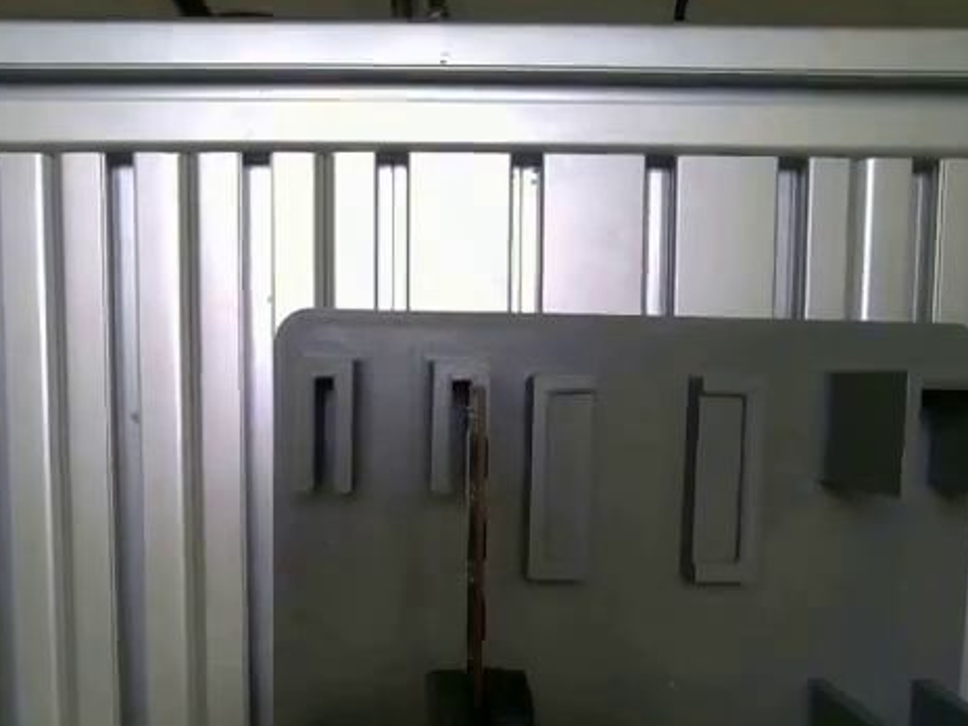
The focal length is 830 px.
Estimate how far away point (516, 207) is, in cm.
24.1
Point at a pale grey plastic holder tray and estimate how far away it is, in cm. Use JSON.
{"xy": [733, 501], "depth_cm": 23.2}
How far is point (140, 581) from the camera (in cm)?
24.8
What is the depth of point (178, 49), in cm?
23.4
